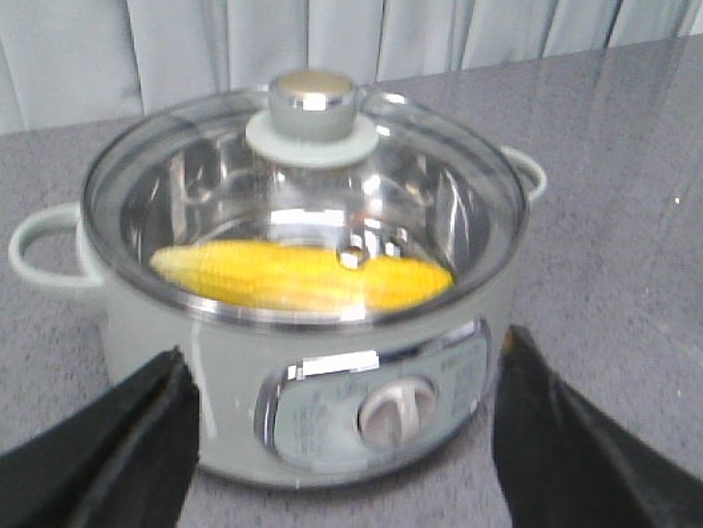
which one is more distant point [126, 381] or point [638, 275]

Point [638, 275]

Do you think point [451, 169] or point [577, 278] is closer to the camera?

Point [451, 169]

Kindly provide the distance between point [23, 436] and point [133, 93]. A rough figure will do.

408 mm

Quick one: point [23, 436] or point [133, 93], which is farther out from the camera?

Point [133, 93]

